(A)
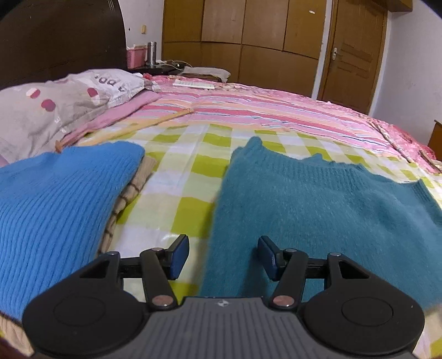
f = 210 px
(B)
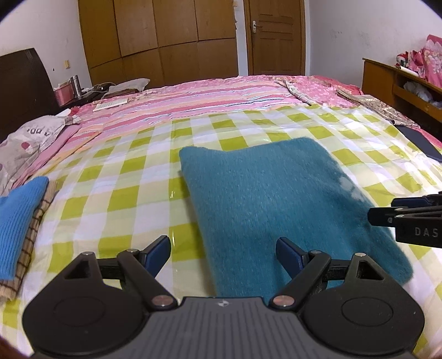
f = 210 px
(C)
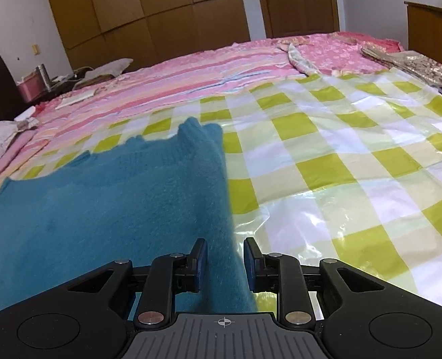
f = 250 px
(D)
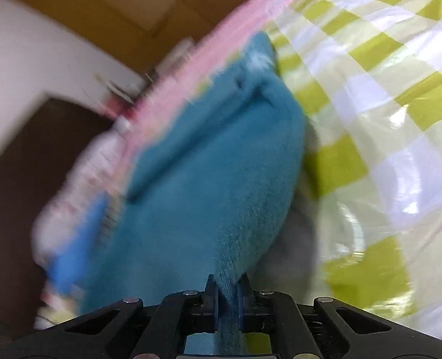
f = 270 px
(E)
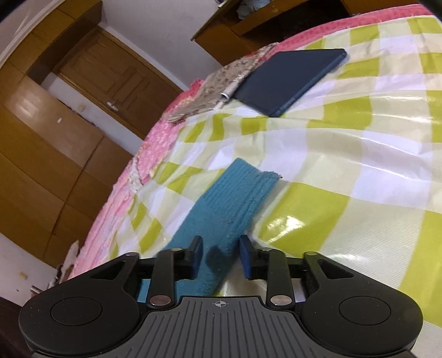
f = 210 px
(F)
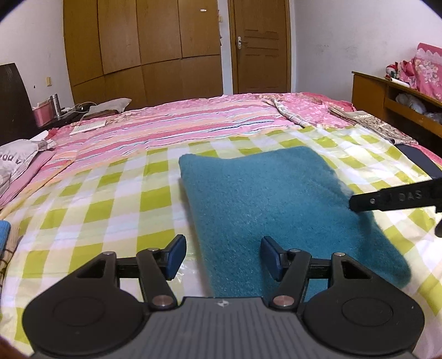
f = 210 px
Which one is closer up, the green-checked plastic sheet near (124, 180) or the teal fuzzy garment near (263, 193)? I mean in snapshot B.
The teal fuzzy garment.
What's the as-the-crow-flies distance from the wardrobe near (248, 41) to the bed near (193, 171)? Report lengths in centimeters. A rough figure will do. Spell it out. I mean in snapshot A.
Two hundred three centimetres.
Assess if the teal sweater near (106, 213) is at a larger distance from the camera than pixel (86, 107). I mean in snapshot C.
No.
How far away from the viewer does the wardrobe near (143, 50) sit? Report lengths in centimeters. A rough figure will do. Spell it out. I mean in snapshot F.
One hundred sixty-one centimetres.
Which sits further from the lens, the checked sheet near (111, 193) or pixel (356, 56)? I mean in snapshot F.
Pixel (356, 56).
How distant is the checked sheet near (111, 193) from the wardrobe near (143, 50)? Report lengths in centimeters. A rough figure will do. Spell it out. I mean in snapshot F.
One hundred ninety-eight centimetres.
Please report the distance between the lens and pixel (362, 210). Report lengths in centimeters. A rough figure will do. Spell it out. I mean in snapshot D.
Eighteen centimetres.
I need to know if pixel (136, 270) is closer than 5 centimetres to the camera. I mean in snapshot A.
No.
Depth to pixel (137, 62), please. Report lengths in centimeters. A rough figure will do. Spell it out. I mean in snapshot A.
One hundred thirteen centimetres.
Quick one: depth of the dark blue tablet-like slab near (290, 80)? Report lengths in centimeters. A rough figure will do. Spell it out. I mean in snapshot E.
Twenty-seven centimetres.
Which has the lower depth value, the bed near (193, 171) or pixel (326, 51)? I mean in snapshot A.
The bed near (193, 171).
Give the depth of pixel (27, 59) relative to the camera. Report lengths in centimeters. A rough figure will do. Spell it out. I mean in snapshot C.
One hundred thirty-three centimetres.
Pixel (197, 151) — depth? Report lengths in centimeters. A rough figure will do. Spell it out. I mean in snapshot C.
Twenty-seven centimetres.
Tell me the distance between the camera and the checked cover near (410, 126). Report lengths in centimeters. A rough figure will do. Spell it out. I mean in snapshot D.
Eighteen centimetres.
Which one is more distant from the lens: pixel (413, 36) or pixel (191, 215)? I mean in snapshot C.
Pixel (413, 36).
